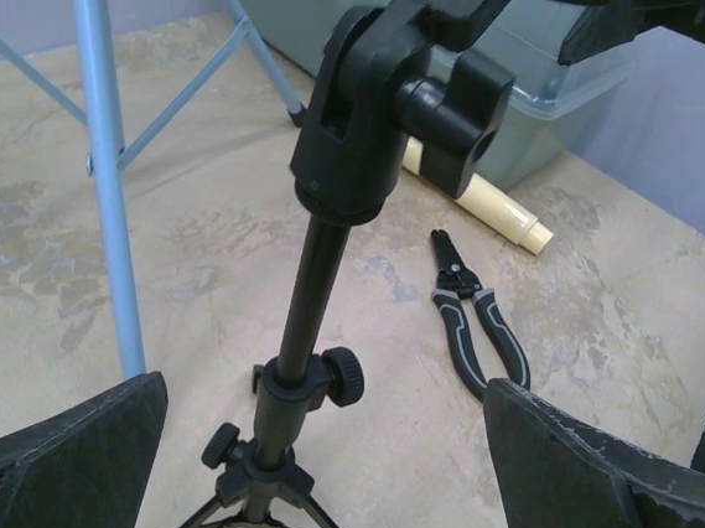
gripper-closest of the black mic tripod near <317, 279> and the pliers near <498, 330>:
The black mic tripod.
